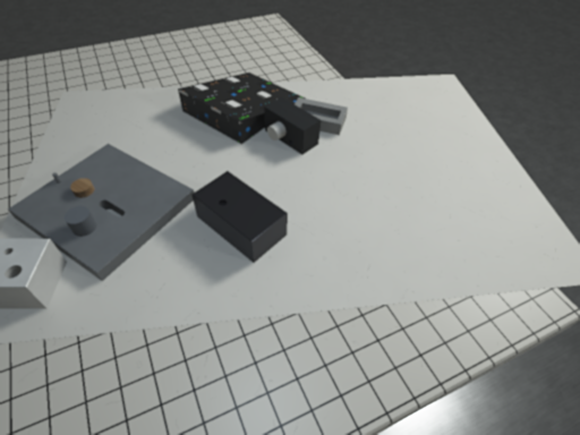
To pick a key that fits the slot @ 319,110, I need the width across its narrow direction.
About 21 millimeters
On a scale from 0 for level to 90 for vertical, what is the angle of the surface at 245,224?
About 0°
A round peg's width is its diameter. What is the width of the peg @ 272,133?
About 20 millimeters
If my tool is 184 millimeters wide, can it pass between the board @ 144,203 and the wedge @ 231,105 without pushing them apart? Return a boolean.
False
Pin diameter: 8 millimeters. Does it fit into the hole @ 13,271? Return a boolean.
True
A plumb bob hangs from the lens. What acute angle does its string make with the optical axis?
About 40°
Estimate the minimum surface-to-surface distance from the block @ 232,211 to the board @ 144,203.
About 20 millimeters
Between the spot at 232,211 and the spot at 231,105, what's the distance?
About 194 millimeters
